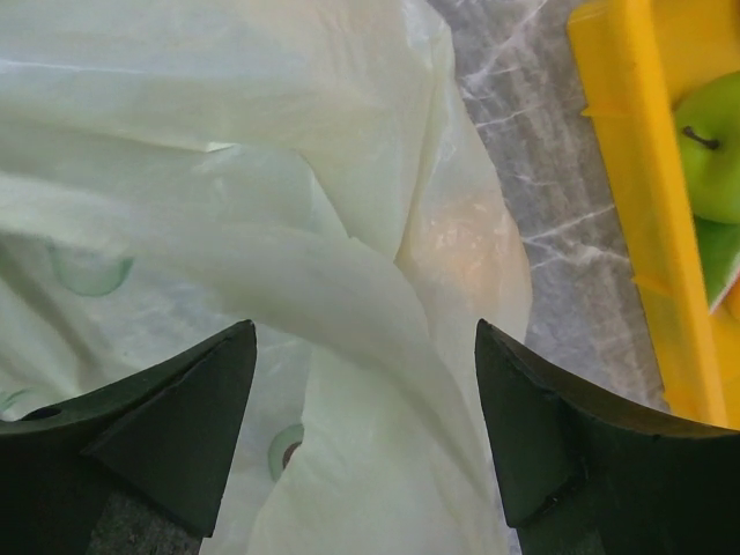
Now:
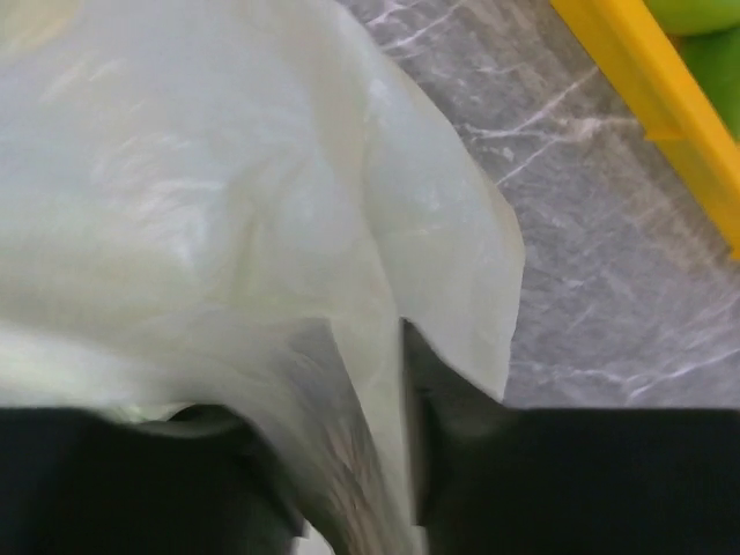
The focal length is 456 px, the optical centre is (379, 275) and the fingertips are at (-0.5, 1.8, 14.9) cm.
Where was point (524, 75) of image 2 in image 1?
[553, 193]
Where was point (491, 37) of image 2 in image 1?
[538, 151]
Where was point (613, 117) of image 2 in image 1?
[611, 251]
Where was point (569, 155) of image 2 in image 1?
[565, 274]
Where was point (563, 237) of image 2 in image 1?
[536, 343]
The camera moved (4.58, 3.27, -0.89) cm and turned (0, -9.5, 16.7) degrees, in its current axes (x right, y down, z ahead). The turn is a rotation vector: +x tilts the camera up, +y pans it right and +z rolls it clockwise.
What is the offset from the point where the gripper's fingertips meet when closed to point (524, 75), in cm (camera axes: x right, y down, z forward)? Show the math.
In image 1: (553, 193)
Lens distortion: small
Without the rotation = (553, 193) rotated by (0, 9.5, -16.7) degrees = (611, 125)
Shift in x = 611 - 524 = 87 px
Pixels from centre = 611 - 379 = 232 px
Depth = (focal length * move right - pixels from centre * move ahead) / shift = (456 * 4.58 - 232 * (-0.89)) / 87 = (2088.48 - (-206.48)) / 87 = 2294.96 / 87 = 26.4 cm
Right of the camera ≈ 8.5 cm
Down from the camera ≈ -11.7 cm
Offset = (right, down, depth) - fingertips = (8.5, -11.7, 26.4) - (-0.5, 1.8, 14.9) = (9.0, -13.5, 11.5) cm
Between the fingers? no
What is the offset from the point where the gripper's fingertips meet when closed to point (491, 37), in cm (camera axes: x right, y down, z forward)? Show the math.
In image 1: (538, 151)
Lens distortion: small
Without the rotation = (538, 151) rotated by (0, 9.5, -16.7) degrees = (581, 88)
Shift in x = 581 - 491 = 90 px
Pixels from centre = 581 - 379 = 202 px
Depth = (focal length * move right - pixels from centre * move ahead) / shift = (456 * 4.58 - 202 * (-0.89)) / 90 = (2088.48 - (-179.78)) / 90 = 2268.26 / 90 = 25.2 cm
Right of the camera ≈ 6.3 cm
Down from the camera ≈ -13.3 cm
Offset = (right, down, depth) - fingertips = (6.3, -13.3, 25.2) - (-0.5, 1.8, 14.9) = (6.8, -15.1, 10.3) cm
Between the fingers? no
